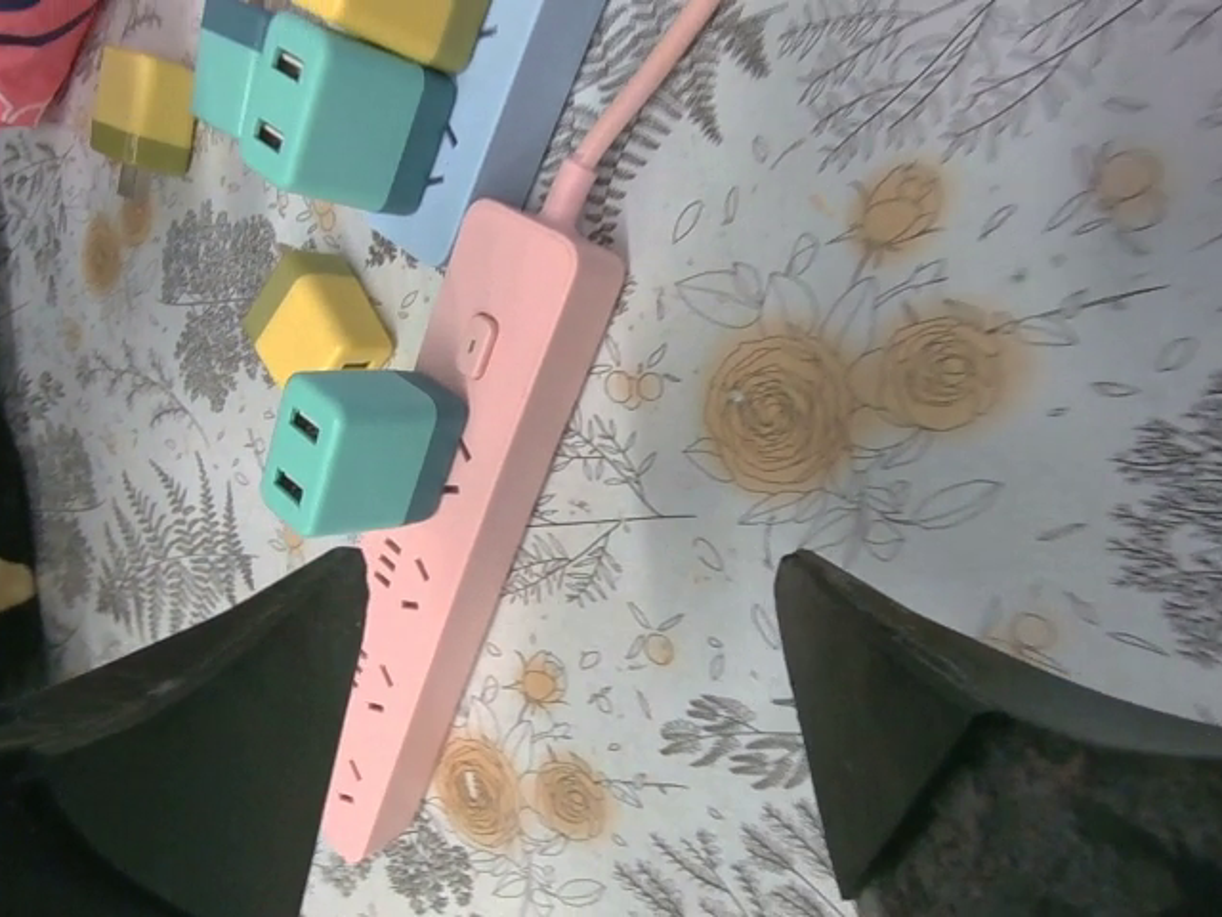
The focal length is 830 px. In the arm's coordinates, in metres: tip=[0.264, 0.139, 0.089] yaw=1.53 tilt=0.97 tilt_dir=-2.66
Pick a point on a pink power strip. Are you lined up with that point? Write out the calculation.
Pink power strip: at (535, 281)
Spot straight below the gripper: (768, 514)
Offset right in the picture ~ -0.054 m
Offset up in the picture ~ 0.062 m
Picture right, in the arm's axes = (cos(yaw), sin(yaw)) = (cos(1.53), sin(1.53)) = (0.041, 0.999)
Picture up, in the arm's axes = (-sin(yaw), cos(yaw)) = (-0.999, 0.041)
Move = offset right * picture right + offset up * picture up = -0.054 * (0.041, 0.999) + 0.062 * (-0.999, 0.041) = (-0.064, -0.051) m
Goal = tip + move = (0.264, 0.139) + (-0.064, -0.051) = (0.200, 0.088) m
Distance to move = sqrt((-0.064)**2 + (-0.051)**2) = 0.082 m
Lined up (within 0.02 m)? 0.082 >= 0.02, so no
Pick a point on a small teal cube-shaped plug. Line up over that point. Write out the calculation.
Small teal cube-shaped plug: at (367, 421)
Spot straight below the gripper: (768, 514)
Offset right in the picture ~ -0.078 m
Offset up in the picture ~ 0.026 m
Picture right, in the arm's axes = (cos(yaw), sin(yaw)) = (cos(1.53), sin(1.53)) = (0.041, 0.999)
Picture up, in the arm's axes = (-sin(yaw), cos(yaw)) = (-0.999, 0.041)
Move = offset right * picture right + offset up * picture up = -0.078 * (0.041, 0.999) + 0.026 * (-0.999, 0.041) = (-0.029, -0.077) m
Goal = tip + move = (0.264, 0.139) + (-0.029, -0.077) = (0.235, 0.062) m
Distance to move = sqrt((-0.029)**2 + (-0.077)**2) = 0.082 m
Lined up before moving (within 0.02 m)? 0.082 >= 0.02, so no
